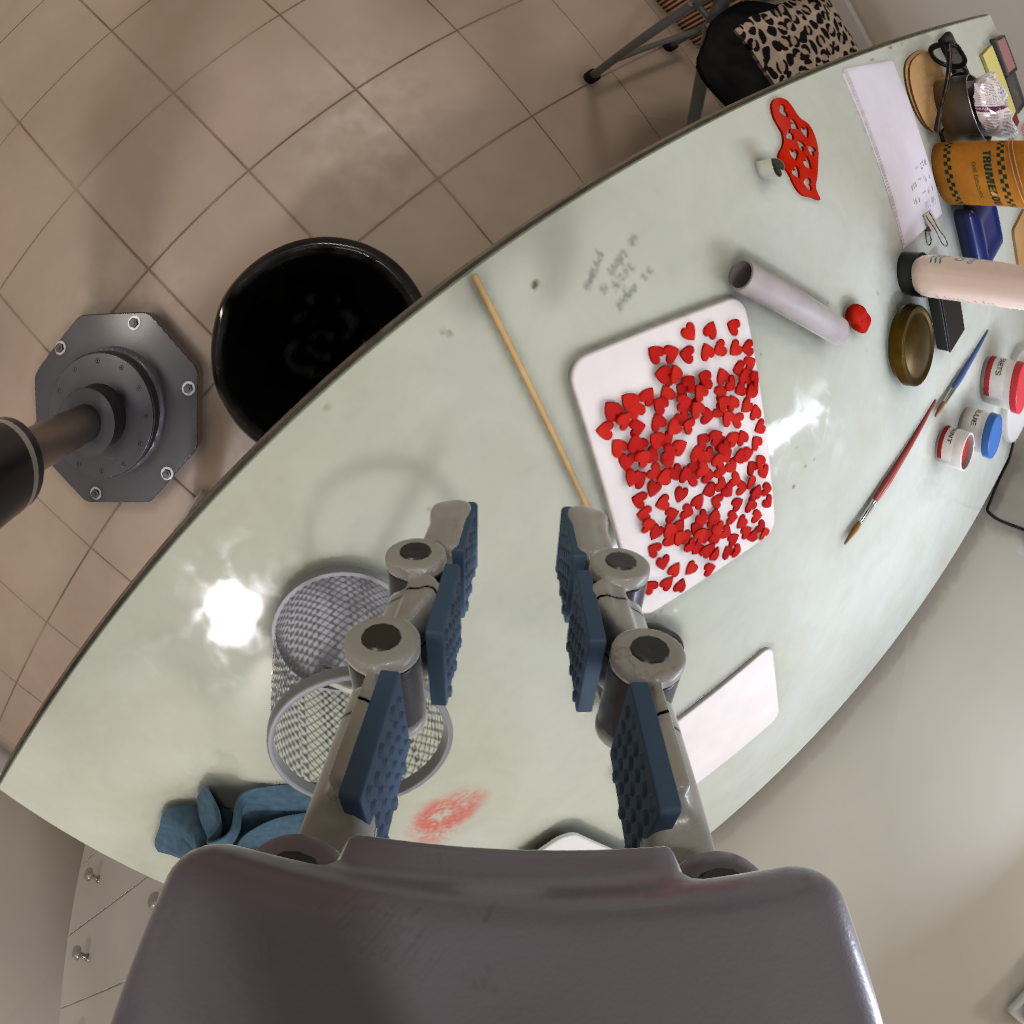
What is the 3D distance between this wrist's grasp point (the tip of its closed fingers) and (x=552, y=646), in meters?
0.219

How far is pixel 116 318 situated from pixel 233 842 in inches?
34.04

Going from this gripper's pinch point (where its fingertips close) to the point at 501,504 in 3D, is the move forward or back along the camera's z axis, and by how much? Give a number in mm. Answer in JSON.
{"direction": "forward", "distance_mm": 152}

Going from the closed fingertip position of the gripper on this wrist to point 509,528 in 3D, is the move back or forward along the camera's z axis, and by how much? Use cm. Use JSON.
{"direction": "forward", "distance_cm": 16.0}

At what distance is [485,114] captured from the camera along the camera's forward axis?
81.1cm

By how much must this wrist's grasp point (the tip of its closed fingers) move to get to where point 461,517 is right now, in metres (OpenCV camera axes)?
(-0.015, -0.014, 0.001)

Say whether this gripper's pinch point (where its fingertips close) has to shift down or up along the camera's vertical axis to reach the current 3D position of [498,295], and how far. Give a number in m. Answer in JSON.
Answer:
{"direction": "up", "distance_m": 0.127}

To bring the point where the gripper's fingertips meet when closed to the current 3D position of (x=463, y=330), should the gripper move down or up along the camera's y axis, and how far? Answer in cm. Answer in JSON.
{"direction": "up", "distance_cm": 10.8}

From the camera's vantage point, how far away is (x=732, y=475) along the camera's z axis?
340mm

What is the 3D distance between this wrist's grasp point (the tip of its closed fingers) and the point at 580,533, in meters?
0.020

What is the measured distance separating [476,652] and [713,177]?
0.345 m

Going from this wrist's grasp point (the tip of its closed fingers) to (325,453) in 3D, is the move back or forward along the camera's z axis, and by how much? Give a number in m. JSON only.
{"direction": "forward", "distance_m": 0.107}

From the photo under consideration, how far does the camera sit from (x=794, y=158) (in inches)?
10.91

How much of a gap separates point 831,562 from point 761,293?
298mm

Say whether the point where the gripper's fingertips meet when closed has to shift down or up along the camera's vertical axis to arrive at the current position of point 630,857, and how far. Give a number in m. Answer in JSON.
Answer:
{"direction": "down", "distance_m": 0.023}

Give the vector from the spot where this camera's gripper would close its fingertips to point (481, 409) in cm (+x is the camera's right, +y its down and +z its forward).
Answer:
(-1.7, -7.0, 12.8)

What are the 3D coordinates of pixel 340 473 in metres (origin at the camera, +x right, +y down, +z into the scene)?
(-0.088, -0.020, 0.252)

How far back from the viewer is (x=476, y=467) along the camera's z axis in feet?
0.913

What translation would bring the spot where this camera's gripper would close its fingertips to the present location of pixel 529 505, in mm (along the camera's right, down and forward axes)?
(9, -19, 159)

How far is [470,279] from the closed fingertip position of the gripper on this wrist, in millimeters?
169
